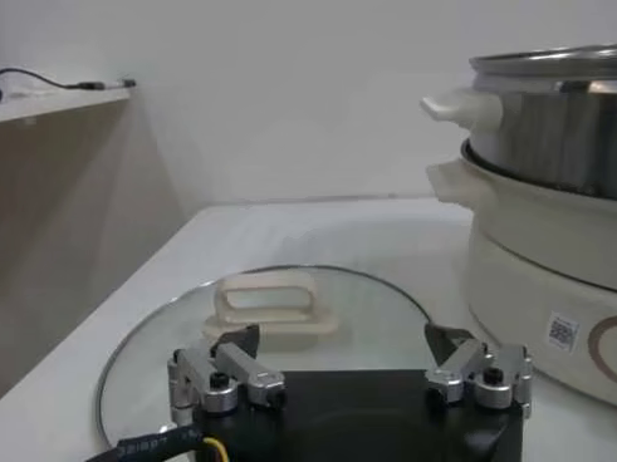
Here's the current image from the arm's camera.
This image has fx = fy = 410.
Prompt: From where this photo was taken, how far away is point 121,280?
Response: That's 80.8 cm.

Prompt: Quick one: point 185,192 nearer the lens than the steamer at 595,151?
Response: No.

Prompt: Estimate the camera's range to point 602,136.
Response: Depth: 21.3 cm.

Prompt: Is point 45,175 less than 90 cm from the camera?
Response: Yes.

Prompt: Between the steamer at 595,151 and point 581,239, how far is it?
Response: Just about 5.5 cm.

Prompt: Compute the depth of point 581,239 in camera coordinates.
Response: 24.3 cm.

